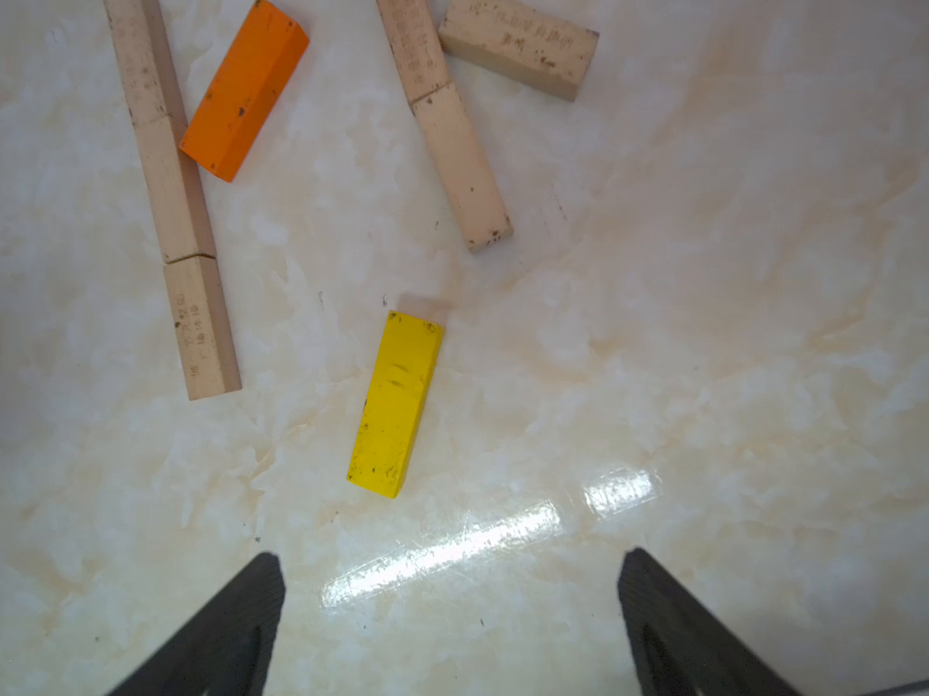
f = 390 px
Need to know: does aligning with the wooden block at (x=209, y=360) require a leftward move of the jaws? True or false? True
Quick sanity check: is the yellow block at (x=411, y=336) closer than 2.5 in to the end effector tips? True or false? False
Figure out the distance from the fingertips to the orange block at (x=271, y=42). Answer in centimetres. 25.7
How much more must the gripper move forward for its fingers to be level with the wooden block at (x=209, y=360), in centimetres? 13.6
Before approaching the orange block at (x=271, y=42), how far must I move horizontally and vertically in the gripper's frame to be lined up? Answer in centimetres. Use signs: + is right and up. [-9.6, 13.3]
